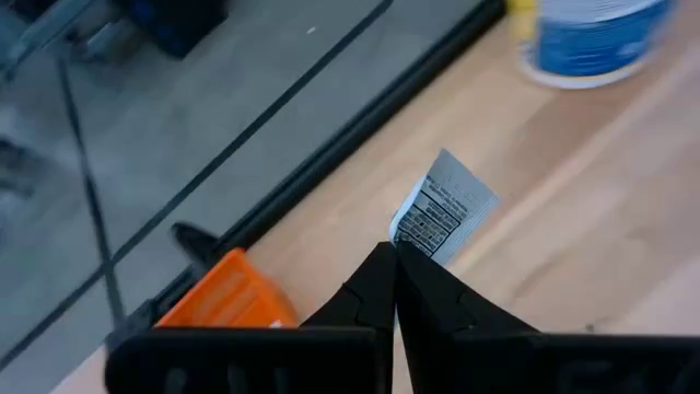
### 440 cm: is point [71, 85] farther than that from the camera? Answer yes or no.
No.

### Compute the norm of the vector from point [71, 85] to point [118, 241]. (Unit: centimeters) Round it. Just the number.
178

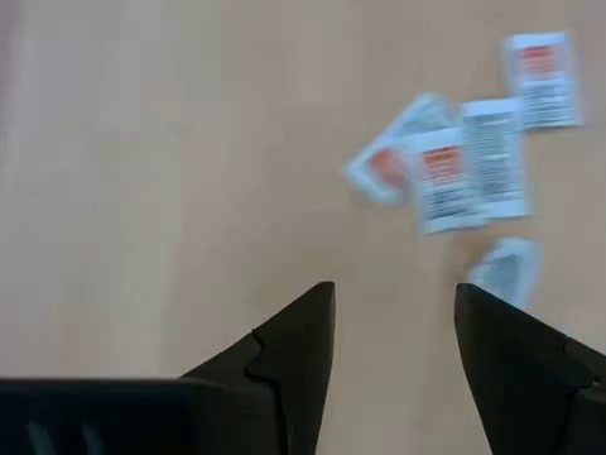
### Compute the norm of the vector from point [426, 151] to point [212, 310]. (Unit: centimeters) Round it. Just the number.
14

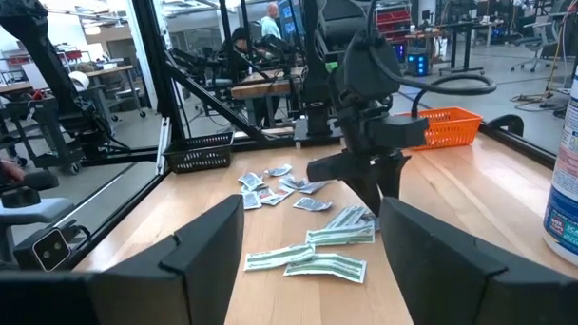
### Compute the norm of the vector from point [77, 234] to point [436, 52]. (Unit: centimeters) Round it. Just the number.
490

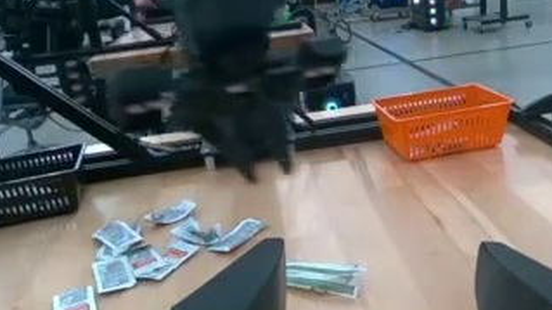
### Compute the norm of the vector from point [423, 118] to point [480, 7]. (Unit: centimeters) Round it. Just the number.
436

